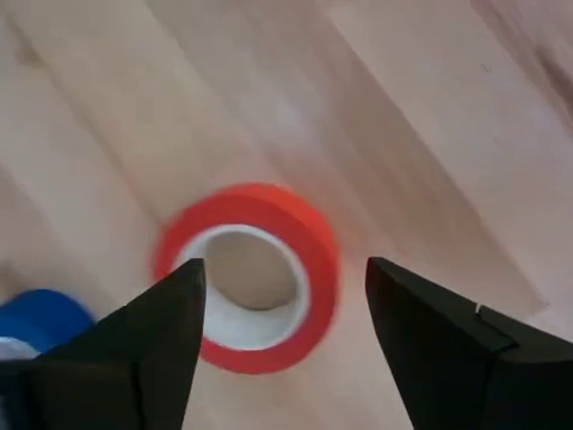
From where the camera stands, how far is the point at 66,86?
146 millimetres

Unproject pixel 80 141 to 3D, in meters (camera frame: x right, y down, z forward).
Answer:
(-0.083, -0.030, 0.151)

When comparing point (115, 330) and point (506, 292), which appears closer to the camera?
point (115, 330)

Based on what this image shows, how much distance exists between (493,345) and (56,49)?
16.9 centimetres

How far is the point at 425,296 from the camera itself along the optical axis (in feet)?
0.272

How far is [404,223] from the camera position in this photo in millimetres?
147

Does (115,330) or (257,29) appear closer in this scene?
(115,330)

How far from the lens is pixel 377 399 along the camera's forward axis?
0.170 metres

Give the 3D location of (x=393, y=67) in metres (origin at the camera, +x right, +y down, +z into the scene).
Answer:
(0.036, -0.051, 0.135)

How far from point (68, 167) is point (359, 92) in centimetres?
12.0

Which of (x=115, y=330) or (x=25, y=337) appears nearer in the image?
(x=115, y=330)

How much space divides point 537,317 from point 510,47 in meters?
0.097

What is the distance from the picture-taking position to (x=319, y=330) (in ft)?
0.465

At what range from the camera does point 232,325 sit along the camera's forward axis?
150mm

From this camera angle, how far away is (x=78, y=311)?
0.553 ft

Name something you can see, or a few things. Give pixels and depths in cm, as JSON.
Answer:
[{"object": "red tape roll", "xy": [322, 269], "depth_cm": 13.5}, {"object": "dark blue roll", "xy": [19, 327], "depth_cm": 15.0}]

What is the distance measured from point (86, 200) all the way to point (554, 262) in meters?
0.184

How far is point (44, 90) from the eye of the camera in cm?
14.8
